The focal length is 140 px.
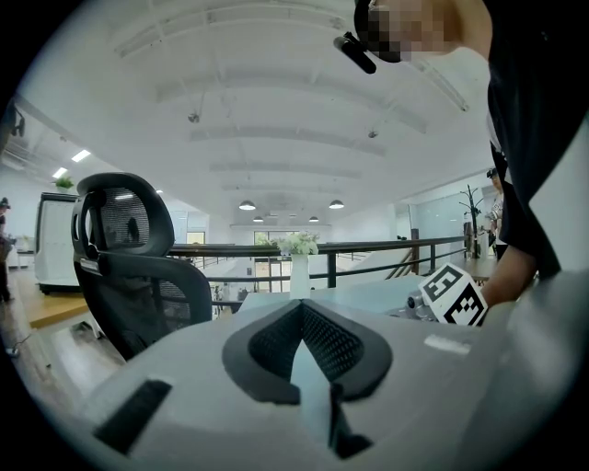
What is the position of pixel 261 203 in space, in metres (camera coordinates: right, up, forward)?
(-1.613, 1.317, 5.972)

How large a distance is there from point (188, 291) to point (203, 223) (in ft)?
18.261

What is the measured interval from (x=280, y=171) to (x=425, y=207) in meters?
5.202

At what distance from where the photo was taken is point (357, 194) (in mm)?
5282

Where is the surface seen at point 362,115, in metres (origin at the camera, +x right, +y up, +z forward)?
(1.369, 2.541, 2.301)

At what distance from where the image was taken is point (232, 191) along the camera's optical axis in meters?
5.231

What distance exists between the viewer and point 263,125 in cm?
271.5

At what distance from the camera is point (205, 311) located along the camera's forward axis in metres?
0.212

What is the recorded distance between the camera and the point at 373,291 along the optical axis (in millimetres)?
717

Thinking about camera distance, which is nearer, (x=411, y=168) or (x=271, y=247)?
(x=271, y=247)

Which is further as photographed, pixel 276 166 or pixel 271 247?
pixel 276 166

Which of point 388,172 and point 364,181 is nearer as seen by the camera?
point 388,172

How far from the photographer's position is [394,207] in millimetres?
4005

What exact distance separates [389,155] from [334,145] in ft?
6.103

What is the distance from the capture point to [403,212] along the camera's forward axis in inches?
176.83

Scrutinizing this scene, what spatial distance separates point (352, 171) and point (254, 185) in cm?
370.0

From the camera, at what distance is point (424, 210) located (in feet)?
12.642
